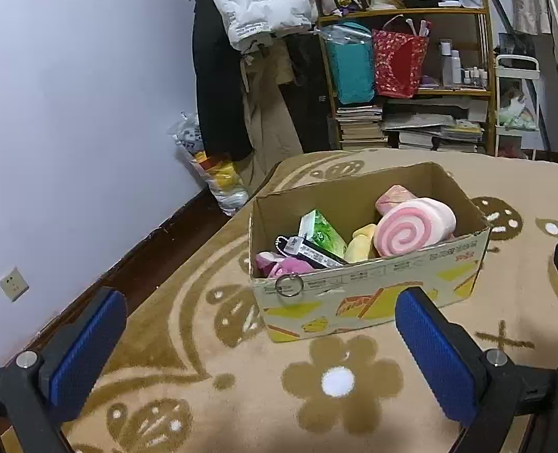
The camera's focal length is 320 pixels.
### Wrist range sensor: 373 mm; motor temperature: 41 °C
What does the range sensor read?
373 mm

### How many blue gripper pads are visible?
Two blue gripper pads are visible.

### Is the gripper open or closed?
It is open.

### Give me the depth of the cluttered wooden shelf seen at 411,13.
about 91 centimeters

### I'd like the distance from the camera to point 511,193.
about 46 centimeters

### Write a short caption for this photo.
An open cardboard box of assorted items sits on a brown floral carpet in a cluttered room.

### Are the camera and point 386,364 more than 20 centimeters apart?
yep

